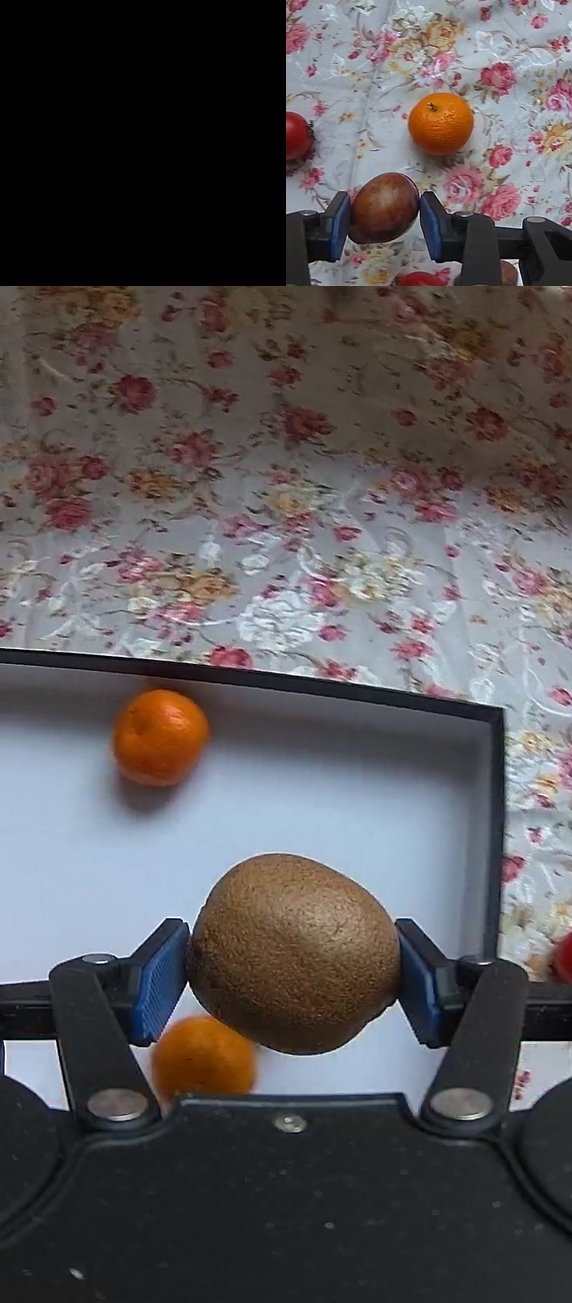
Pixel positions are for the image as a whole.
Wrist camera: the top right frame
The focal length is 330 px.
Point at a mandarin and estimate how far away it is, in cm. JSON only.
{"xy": [441, 124], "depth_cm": 19.3}
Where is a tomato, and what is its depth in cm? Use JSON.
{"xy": [287, 135], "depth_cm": 20.9}
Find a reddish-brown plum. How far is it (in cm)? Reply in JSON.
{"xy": [385, 209], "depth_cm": 12.4}
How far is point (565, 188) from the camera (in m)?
0.20
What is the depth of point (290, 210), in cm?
22.7
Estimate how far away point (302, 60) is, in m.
0.24
